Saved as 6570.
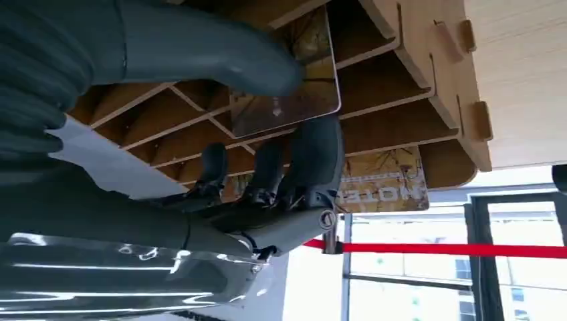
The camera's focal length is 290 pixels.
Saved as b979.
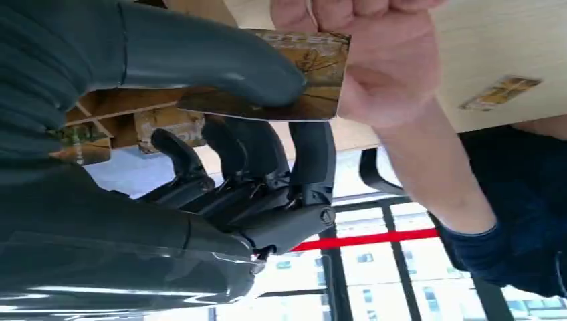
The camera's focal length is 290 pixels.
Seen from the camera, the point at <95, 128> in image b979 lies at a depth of 23.6 cm.
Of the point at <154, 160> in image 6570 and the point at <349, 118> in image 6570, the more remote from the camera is the point at <154, 160> in image 6570.
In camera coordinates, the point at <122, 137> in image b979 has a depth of 24.0 cm.
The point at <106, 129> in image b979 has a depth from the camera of 23.3 cm.
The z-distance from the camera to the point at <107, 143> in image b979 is 23.4 cm.
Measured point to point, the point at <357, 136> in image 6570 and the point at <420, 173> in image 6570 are 4.0 cm apart.
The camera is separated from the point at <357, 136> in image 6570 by 16.0 cm.
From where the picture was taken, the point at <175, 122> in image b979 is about 23.7 cm away.
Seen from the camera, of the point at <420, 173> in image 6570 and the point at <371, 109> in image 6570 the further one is the point at <420, 173> in image 6570.
